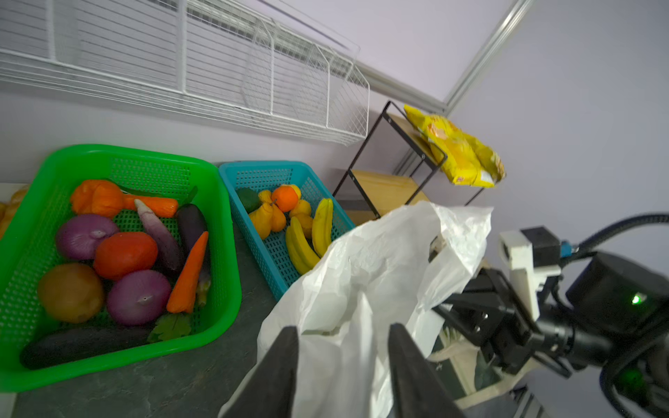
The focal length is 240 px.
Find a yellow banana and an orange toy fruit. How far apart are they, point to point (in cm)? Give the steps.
Yellow banana: pixel (321, 230), depth ≈ 60.1 cm
Orange toy fruit: pixel (126, 253), depth ≈ 36.0 cm
Difference in the image plane ≈ 28.4 cm
Depth difference = 60.1 - 36.0 = 24.1 cm
Distance = √(difference in the image plane² + depth difference²) = √(28.4² + 24.1²) = 37.2 cm
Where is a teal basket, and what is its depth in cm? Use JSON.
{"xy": [259, 176], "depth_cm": 62.0}
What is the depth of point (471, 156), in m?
0.515
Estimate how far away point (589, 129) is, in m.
0.578
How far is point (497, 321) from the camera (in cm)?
26.0
